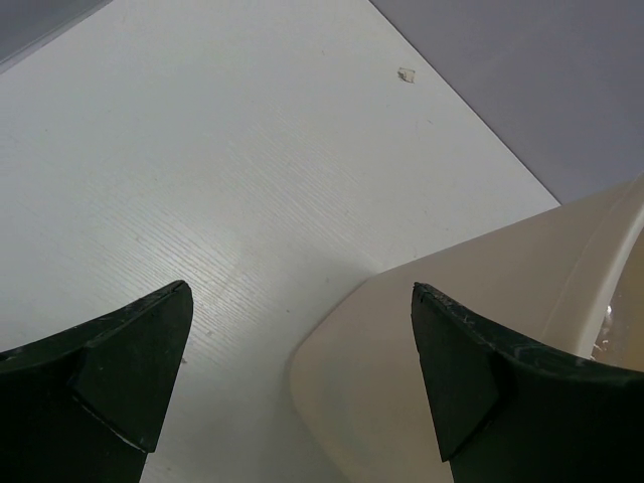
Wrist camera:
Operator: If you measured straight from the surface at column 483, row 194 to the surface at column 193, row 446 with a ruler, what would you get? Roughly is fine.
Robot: 45 cm
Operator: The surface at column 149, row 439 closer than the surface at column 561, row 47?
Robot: Yes
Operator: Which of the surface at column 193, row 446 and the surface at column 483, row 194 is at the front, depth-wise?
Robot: The surface at column 193, row 446
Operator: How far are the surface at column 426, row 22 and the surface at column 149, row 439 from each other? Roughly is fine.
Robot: 55 cm
